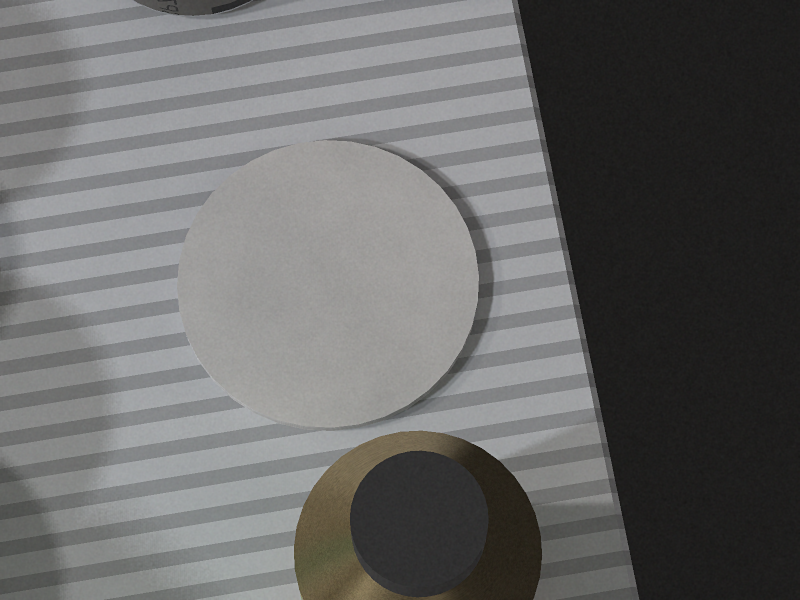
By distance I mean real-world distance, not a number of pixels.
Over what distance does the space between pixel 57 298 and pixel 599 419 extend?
0.158 m

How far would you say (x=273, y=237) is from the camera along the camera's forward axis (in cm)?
60.4

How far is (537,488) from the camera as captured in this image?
58.6 centimetres

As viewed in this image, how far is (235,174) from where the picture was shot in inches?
24.00

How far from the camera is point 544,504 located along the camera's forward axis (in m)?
0.585

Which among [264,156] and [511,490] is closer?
[511,490]

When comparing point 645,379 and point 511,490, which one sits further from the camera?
point 645,379

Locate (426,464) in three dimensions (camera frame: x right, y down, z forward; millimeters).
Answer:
(6, 36, 458)

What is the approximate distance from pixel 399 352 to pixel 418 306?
0.048ft

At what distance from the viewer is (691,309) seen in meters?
1.419

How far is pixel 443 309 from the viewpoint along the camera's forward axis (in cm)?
59.7

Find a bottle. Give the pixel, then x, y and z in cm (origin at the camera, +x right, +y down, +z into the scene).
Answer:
(417, 525), at (0.4, 4.9, 45.4)

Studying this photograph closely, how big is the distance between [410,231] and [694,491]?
0.814m

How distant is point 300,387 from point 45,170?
10.1cm

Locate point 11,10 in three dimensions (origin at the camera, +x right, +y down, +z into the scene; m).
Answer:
(-0.116, -0.087, 0.630)

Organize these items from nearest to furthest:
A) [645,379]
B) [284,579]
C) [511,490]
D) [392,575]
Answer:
[392,575], [511,490], [284,579], [645,379]

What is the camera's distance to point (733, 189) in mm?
1445

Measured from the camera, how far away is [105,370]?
596 mm
